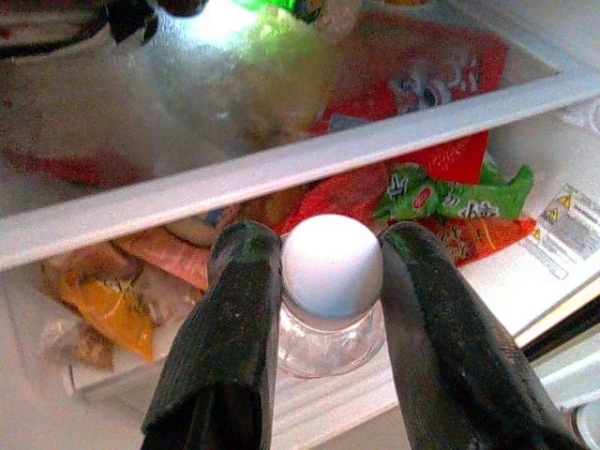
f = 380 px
Prompt: depth from camera for the round white cap @ (330, 273)
Reply in plain English.
Response: In camera coordinates, the round white cap @ (330, 273) has a depth of 0.093 metres.

Prompt: distance from point (137, 228) to the round white cap @ (330, 273)? Reply in plain English.
Response: The real-world distance between point (137, 228) and the round white cap @ (330, 273) is approximately 0.194 metres.

Prompt: What's the depth to point (438, 332)? Reply in plain English.
Response: The camera depth at point (438, 332) is 0.062 metres.

Prompt: Is the distance from the camera to point (462, 238) greater than the distance to point (68, 390)? Answer yes or no.
Response: Yes.

Prompt: What's the z-distance of point (548, 168) from the camera? Reply in plain English.
Response: Point (548, 168) appears at a camera distance of 0.449 metres.

Prompt: camera to point (387, 208) distance pls
Reply in plain English.
Response: The range from the camera to point (387, 208) is 0.412 metres.

Prompt: Am I right that point (387, 202) is closer to the camera than point (137, 228), or not? Answer yes or no.
Response: No.

Prompt: Work out how far point (387, 202) is from point (462, 238). Reply in plain English.
Response: Straight-line distance, point (387, 202) to point (462, 238): 0.122 metres.

